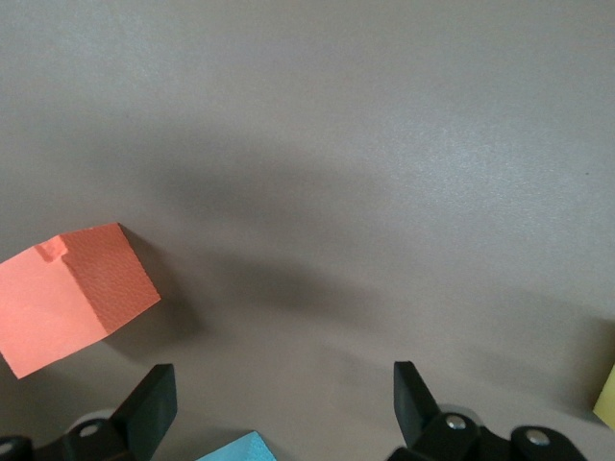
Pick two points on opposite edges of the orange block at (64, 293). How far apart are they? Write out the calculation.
Actual size ~ 5.9 cm
Opposite edges: (40, 244), (90, 344)
Size in the image = sqrt((90 - 40)**2 + (344 - 244)**2) = 112 px
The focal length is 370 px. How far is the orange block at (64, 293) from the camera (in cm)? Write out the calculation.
Depth = focal length * actual size / size in the image = 370 * 5.9 / 112 = 19.5 cm
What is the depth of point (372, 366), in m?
0.241
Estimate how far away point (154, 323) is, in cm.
25.2
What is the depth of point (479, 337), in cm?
23.1
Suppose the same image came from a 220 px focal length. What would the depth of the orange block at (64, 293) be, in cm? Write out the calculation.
Depth = focal length * actual size / size in the image = 220 * 5.9 / 112 = 11.6 cm
